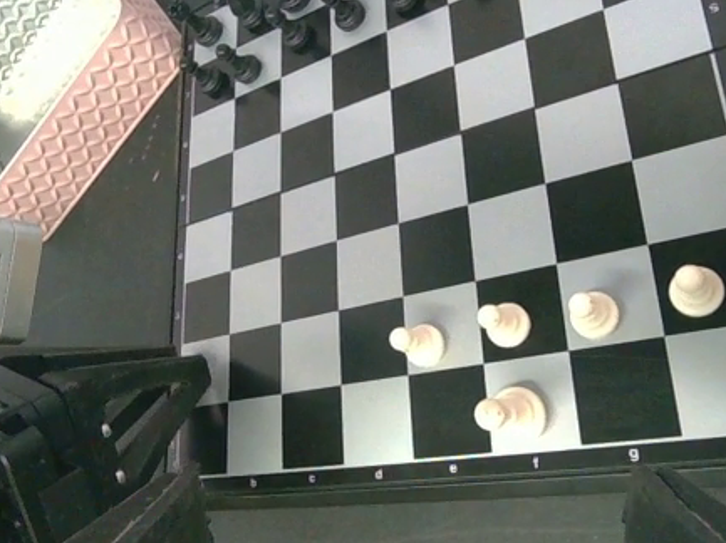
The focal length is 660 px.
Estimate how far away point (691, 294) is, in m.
0.200
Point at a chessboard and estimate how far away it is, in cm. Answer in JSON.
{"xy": [547, 136], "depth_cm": 24.6}
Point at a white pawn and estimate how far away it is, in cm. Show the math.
Pixel: (507, 324)
Edges: (504, 304), (504, 347)
Apparent size = 347 - 304 = 43 px
Real size: about 1.5 cm
Depth = focal length * real size / apparent size = 660 * 1.5 / 43 = 23.0 cm
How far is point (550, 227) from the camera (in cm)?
23.7
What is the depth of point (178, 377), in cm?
28.5
